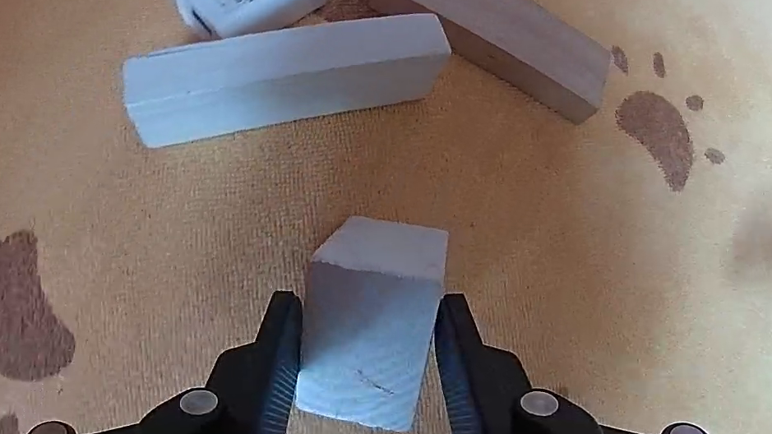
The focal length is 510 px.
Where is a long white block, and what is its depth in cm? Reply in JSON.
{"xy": [283, 87], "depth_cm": 13.4}
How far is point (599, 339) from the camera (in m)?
0.15
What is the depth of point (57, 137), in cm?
13.9
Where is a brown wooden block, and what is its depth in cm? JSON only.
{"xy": [496, 38], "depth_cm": 16.5}
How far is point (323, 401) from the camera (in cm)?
11.3
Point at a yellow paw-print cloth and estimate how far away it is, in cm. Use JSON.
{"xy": [118, 260], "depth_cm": 13.1}
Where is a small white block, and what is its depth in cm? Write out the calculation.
Pixel: (373, 342)
Edges: (304, 313), (433, 333)
Size in pixels = √((433 - 304)² + (333 - 313)²) = 131 px
Real size ≈ 2.8 cm
Distance = focal length · real size / size in pixels = 510 · 2.8 / 131 = 10.9 cm
